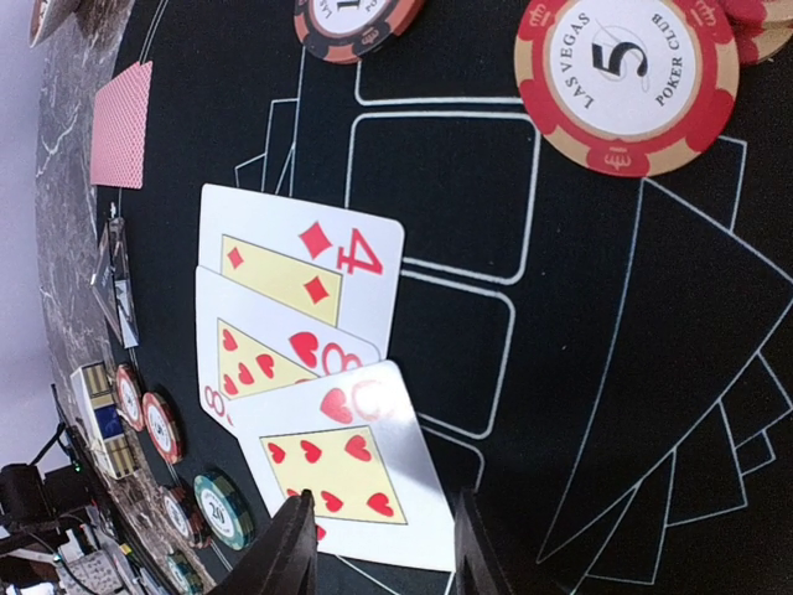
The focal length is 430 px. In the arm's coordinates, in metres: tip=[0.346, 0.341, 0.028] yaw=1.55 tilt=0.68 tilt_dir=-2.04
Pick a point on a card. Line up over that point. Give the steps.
Card: at (340, 436)
Going straight down, the gripper lands at: (414, 490)
Gap right in the picture ≈ -0.024 m
Gap up in the picture ≈ 0.009 m
Picture right, in the arm's axes = (cos(yaw), sin(yaw)) = (cos(1.55), sin(1.55)) = (0.021, 1.000)
Picture up, in the arm's axes = (-sin(yaw), cos(yaw)) = (-1.000, 0.021)
Move = gap right * picture right + gap up * picture up = -0.024 * (0.021, 1.000) + 0.009 * (-1.000, 0.021) = (-0.010, -0.024) m
New position = tip + move = (0.346, 0.341) + (-0.010, -0.024) = (0.336, 0.317) m
Length of the move = sqrt((-0.010)^2 + (-0.024)^2) = 0.026 m
Lined up to begin with (within 0.02 m)? 0.026 >= 0.02, so no
